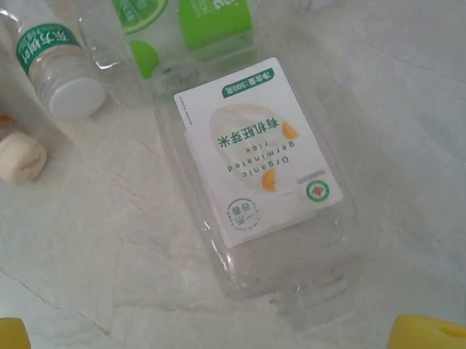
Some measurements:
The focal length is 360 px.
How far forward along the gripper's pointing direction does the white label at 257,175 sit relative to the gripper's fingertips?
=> 104mm
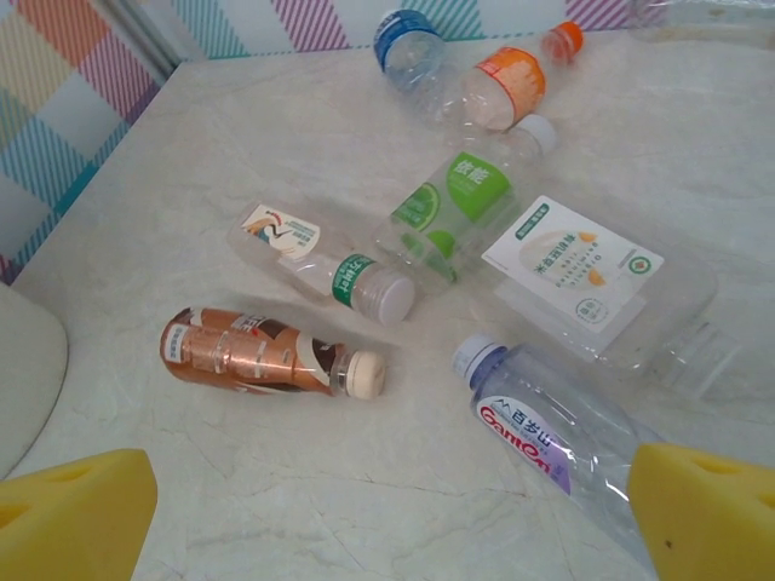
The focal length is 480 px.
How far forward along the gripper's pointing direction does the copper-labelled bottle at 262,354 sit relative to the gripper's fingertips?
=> 209mm
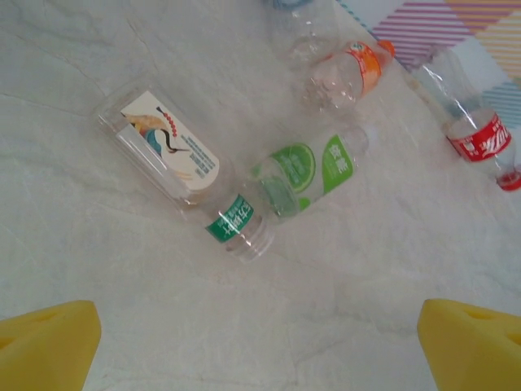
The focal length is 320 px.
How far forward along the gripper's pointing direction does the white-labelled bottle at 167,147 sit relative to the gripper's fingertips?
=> 146mm
